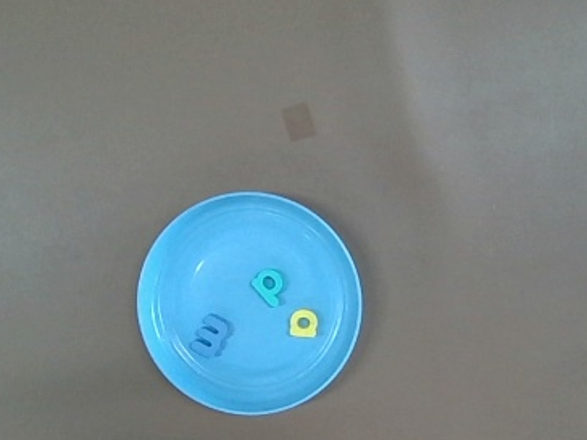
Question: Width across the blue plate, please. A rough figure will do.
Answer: Best guess: 0.20 m.

